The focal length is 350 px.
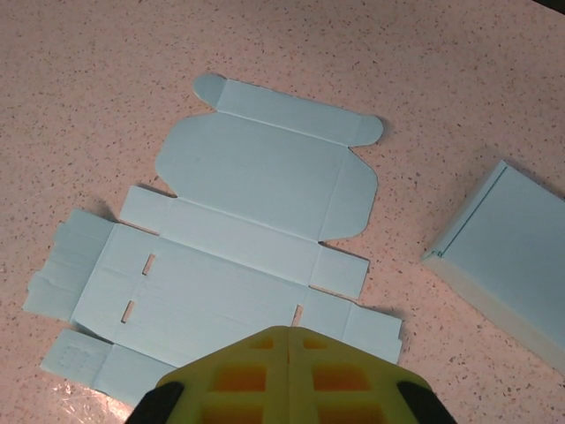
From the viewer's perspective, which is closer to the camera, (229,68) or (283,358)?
(283,358)

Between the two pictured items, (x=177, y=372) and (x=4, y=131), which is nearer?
(x=177, y=372)

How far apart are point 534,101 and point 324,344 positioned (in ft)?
1.28

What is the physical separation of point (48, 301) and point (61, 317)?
0.02m

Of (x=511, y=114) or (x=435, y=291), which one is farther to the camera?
(x=511, y=114)

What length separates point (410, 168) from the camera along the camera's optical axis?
33.3 centimetres

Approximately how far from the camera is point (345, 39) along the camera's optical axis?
0.38 m

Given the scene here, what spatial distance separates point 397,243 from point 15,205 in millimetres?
377

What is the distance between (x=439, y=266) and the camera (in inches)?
11.04

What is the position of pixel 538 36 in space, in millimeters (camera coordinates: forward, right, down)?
(367, 273, -192)

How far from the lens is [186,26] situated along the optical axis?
396 millimetres

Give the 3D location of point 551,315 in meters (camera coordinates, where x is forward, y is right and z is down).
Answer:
(0.250, 0.195, 0.073)

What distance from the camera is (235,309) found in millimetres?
304

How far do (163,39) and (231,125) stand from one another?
0.468ft

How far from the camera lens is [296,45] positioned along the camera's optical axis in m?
0.38

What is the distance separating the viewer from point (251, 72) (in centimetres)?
37.3

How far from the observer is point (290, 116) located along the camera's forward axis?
14.00 inches
